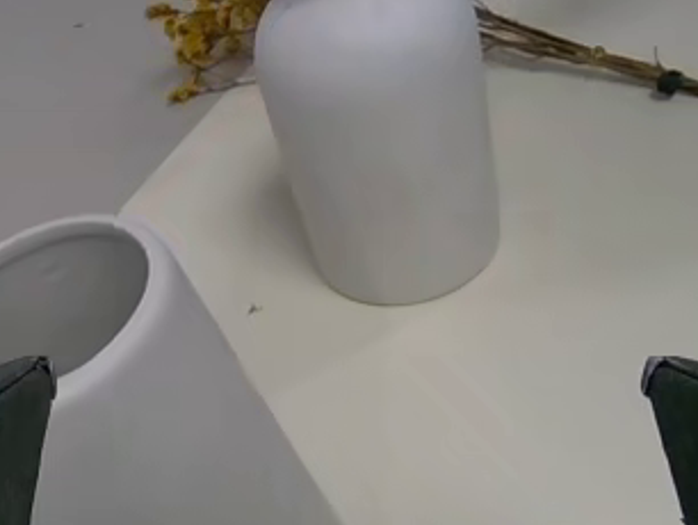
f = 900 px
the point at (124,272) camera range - 7.2 inches
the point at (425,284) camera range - 13.1 inches
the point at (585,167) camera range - 14.6 inches
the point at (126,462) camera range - 6.2 inches
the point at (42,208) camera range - 17.4 inches
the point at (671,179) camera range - 13.9 inches
